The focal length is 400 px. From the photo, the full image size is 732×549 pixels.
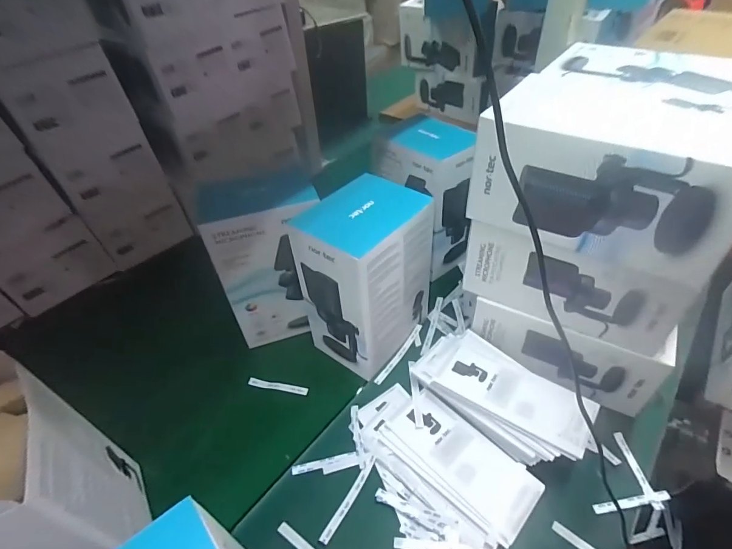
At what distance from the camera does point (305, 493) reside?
46.5 cm

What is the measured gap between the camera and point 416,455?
470 mm

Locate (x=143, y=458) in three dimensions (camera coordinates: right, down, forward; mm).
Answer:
(-297, 248, 546)

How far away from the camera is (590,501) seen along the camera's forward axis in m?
0.430

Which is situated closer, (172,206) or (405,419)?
(405,419)

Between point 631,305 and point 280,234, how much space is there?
0.414 m

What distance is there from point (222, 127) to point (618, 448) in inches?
31.30

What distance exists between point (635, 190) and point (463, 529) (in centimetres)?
37.5

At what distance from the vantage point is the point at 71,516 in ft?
0.996

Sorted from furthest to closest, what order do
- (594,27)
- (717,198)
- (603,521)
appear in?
(594,27) > (603,521) > (717,198)

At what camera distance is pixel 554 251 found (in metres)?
0.418

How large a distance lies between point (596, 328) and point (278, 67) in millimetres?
728

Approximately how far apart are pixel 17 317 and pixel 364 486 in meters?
0.616

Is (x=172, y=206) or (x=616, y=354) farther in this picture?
(x=172, y=206)

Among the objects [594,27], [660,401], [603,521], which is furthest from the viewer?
[594,27]

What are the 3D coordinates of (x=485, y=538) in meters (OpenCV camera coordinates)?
(0.125, 0.277, 0.405)

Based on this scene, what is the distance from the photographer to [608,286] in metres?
0.416

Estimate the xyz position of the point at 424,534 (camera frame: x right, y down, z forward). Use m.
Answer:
(0.063, 0.282, 0.422)

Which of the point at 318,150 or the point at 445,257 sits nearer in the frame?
the point at 445,257

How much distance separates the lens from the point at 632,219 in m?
0.352

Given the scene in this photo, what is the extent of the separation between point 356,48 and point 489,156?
2.492 feet

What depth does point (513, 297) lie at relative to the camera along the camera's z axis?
0.492 metres

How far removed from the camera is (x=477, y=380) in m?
0.491
